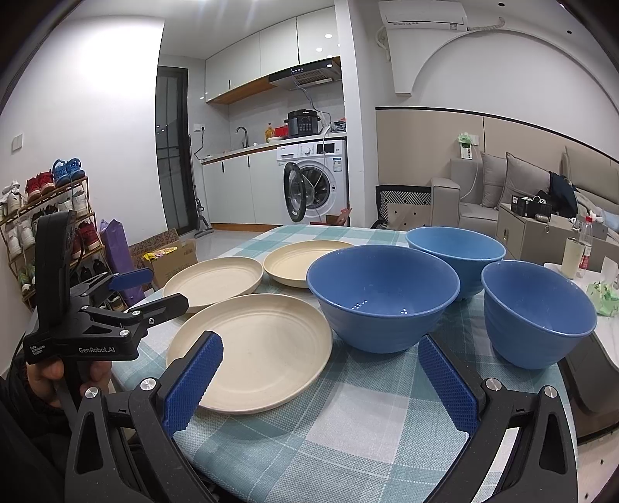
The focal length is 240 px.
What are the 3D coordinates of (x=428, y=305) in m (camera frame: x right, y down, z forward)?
(0.130, 0.045, 0.265)

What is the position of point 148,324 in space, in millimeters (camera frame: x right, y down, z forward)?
(-128, 42, 139)

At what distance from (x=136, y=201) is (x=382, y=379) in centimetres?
191.9

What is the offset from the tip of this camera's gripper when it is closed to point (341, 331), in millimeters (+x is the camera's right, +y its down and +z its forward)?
(19, 25, 96)

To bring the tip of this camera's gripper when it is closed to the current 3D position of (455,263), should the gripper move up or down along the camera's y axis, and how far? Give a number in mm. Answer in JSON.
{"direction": "up", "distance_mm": 42}

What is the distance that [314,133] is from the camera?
1.834 m

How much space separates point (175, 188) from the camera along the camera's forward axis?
2.208m

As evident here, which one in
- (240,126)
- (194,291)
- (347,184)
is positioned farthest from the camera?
(240,126)

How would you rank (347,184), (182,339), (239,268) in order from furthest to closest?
(347,184) → (239,268) → (182,339)

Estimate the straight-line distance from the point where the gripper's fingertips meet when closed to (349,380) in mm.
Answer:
124

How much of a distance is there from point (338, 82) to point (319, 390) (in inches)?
103.77

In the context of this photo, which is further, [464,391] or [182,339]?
[182,339]

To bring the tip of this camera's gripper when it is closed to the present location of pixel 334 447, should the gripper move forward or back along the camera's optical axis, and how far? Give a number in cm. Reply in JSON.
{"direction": "forward", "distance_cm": 2.4}

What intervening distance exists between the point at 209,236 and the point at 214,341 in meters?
2.715

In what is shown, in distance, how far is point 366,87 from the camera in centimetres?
154.8

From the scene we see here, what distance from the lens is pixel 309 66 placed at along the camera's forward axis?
161.6cm

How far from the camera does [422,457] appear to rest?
131 mm

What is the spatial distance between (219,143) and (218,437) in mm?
3202

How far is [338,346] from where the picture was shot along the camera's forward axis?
268 mm

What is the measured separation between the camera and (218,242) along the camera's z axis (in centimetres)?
227.8

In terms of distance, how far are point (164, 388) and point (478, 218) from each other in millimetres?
1606

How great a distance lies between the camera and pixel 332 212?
1887 mm

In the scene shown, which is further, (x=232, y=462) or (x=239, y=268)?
(x=239, y=268)

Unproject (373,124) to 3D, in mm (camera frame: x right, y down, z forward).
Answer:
(475, -1301, 1827)

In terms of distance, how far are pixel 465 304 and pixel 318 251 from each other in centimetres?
33.1

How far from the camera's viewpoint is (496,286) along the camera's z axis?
24.5 centimetres

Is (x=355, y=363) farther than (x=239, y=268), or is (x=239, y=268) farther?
(x=239, y=268)
